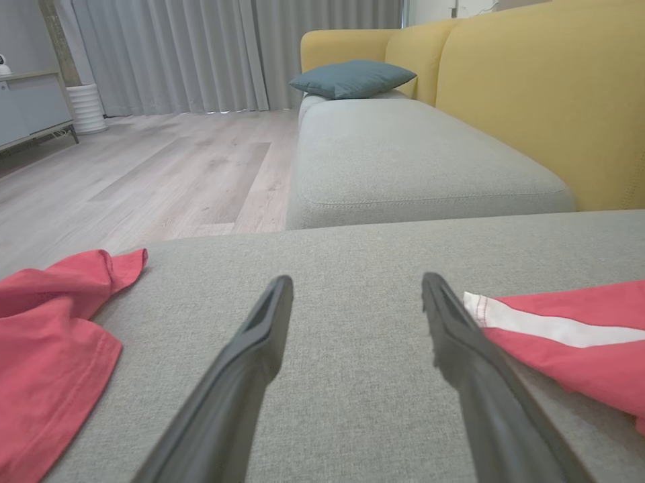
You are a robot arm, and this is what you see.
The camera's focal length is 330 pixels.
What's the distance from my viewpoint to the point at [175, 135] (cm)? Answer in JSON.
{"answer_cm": 268.6}
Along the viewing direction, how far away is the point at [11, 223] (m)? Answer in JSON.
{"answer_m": 1.418}
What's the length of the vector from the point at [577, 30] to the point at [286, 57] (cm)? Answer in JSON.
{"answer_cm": 321.2}
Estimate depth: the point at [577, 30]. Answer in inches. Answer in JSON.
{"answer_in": 24.8}
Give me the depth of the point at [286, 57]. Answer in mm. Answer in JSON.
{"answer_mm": 3381}
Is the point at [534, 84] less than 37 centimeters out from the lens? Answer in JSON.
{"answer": false}
